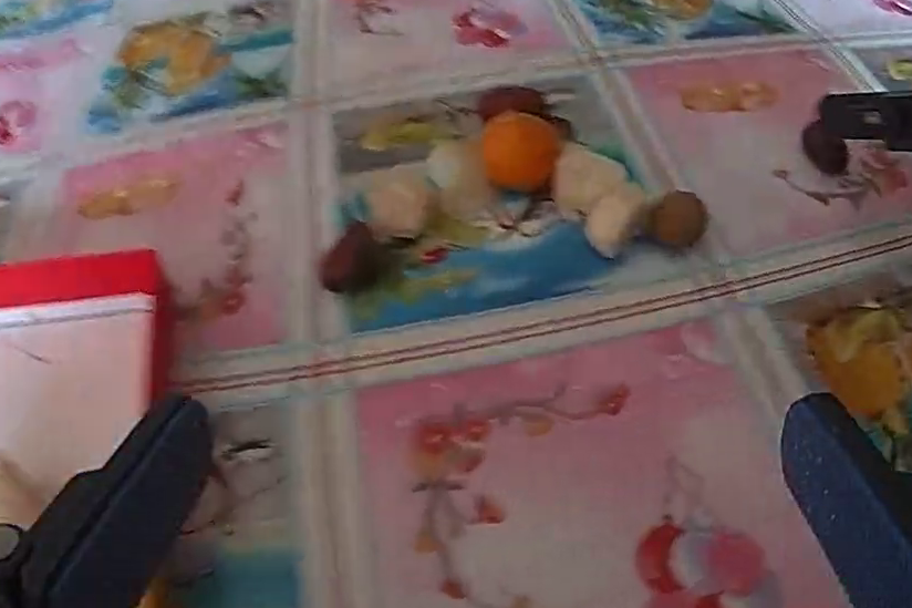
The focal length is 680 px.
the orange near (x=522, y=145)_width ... 2.9 cm
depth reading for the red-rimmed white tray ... 20.6 cm
